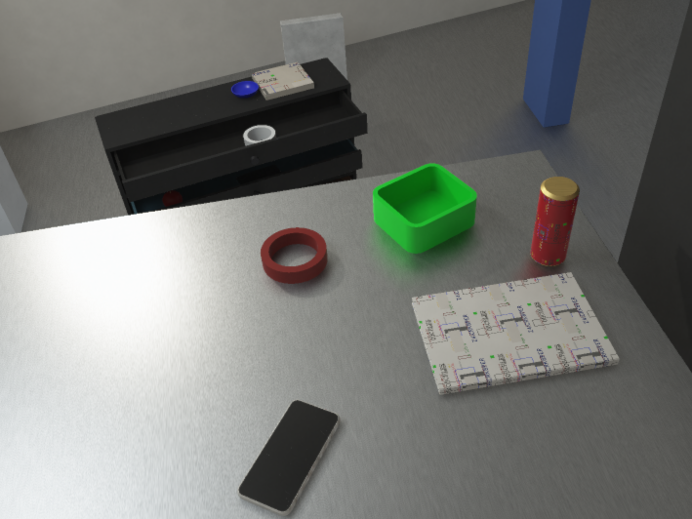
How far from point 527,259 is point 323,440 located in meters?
0.43

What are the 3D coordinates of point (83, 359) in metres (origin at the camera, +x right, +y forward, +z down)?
(-0.361, 0.979, 0.138)

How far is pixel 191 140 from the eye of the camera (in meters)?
2.25

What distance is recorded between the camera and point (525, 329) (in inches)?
37.43

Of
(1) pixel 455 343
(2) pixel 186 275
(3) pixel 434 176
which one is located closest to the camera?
(1) pixel 455 343

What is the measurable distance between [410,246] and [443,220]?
0.06 metres

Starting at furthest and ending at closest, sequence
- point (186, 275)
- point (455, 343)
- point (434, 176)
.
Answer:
point (434, 176) → point (186, 275) → point (455, 343)

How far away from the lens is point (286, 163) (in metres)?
2.45

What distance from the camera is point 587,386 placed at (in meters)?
0.89

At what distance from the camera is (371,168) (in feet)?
8.93

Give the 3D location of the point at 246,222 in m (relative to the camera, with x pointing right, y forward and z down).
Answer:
(-0.165, 1.169, -0.061)

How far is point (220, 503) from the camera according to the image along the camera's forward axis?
810 millimetres

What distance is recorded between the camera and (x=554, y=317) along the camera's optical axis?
962 millimetres

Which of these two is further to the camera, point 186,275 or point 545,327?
point 186,275

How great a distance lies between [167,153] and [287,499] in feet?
5.34

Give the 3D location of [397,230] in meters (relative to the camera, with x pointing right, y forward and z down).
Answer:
(0.080, 1.091, -0.045)

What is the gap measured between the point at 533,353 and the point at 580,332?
0.251 feet

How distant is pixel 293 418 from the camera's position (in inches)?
34.52

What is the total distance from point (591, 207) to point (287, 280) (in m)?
1.72

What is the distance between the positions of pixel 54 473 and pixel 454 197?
0.70m

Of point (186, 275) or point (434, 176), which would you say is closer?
point (186, 275)

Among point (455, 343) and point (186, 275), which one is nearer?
point (455, 343)

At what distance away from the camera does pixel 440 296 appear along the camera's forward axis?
1.00m
